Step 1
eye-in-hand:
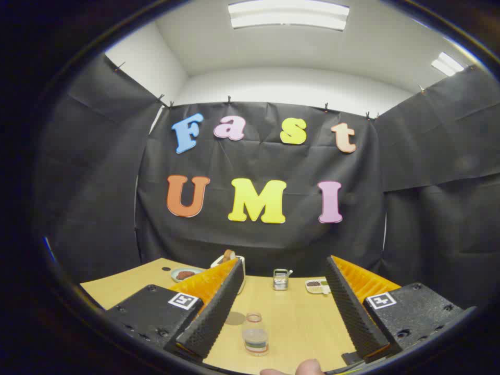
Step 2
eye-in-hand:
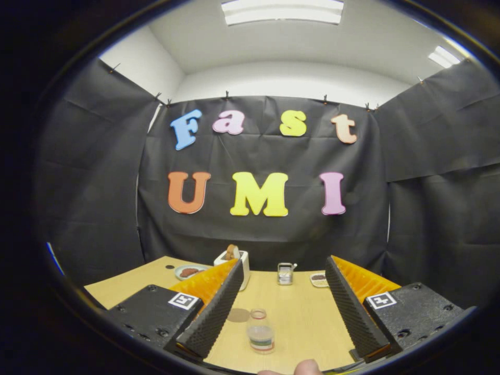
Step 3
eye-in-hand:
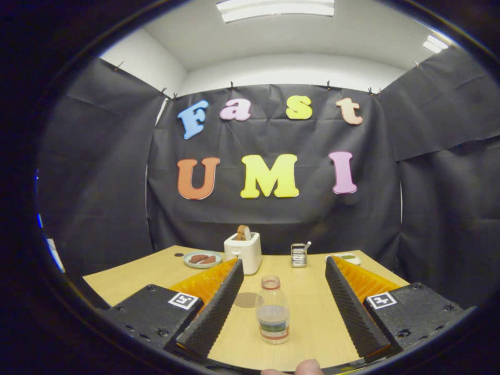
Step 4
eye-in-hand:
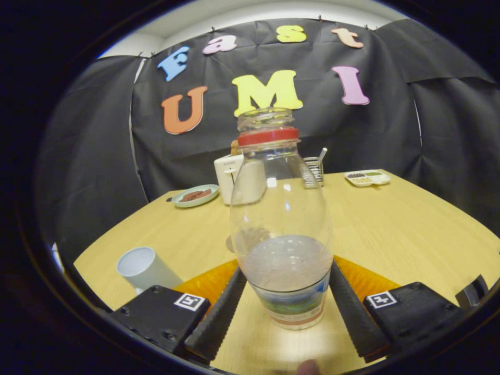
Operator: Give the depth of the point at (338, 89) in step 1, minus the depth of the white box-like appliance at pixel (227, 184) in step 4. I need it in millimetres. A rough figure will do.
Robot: 801 mm.
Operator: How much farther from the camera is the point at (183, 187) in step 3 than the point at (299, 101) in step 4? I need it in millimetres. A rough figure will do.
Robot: 422 mm.
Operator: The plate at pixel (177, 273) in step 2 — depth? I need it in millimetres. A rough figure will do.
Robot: 727 mm.
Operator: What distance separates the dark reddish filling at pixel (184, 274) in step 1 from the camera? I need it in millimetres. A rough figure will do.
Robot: 765 mm.
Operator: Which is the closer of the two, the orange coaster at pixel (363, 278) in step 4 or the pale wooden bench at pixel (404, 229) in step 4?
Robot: The orange coaster.
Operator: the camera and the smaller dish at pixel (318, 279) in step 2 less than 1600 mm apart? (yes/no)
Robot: Yes.
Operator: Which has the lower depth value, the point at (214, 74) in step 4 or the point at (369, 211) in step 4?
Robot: The point at (369, 211) in step 4.
